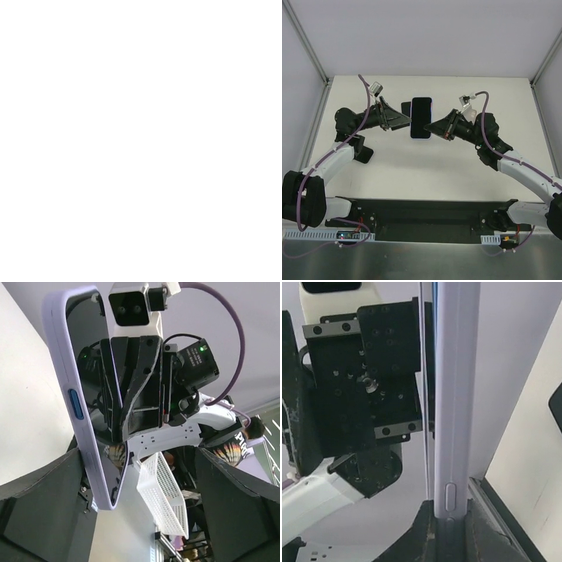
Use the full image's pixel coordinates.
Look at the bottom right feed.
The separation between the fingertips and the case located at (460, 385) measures 0.07 metres.
